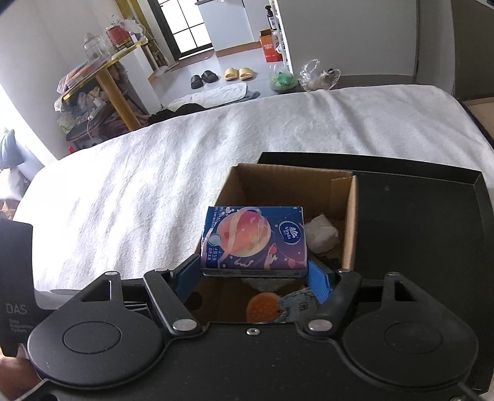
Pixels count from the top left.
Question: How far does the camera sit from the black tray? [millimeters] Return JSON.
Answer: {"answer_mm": 262}

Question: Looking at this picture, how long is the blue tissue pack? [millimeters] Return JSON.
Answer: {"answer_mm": 58}

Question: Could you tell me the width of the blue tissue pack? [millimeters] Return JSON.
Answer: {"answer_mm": 41}

